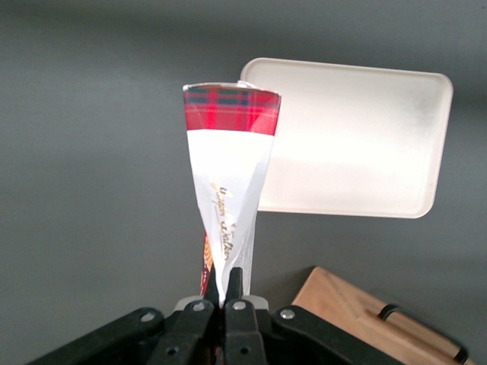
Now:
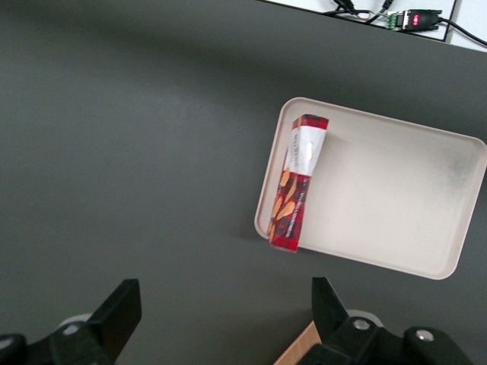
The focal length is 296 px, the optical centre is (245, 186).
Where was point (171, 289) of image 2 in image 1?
[164, 277]
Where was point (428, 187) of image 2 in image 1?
[398, 131]
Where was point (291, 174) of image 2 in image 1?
hidden
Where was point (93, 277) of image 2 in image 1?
[80, 282]
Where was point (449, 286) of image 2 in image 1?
[429, 220]
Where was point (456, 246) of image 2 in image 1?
[430, 183]
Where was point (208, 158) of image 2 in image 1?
[175, 139]
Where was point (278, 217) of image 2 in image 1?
hidden
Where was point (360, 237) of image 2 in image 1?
[340, 191]
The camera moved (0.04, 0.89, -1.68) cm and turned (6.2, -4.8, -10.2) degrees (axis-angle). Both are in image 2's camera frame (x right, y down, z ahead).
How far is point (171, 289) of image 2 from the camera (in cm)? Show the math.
In image 1: (164, 277)
Lens distortion: small
Without the rotation = (164, 277) rotated by (-6.2, 4.8, 10.2) degrees = (170, 297)
Parallax in y = 297 - 289 = 8 px, too small to triangulate
Estimated depth ≈ 57.5 cm
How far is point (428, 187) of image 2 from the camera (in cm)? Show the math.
In image 1: (398, 131)
Lens distortion: small
Without the rotation = (398, 131) rotated by (-6.2, 4.8, 10.2) degrees = (434, 193)
Parallax in x = 434 - 428 = 6 px, too small to triangulate
Estimated depth ≈ 53.3 cm
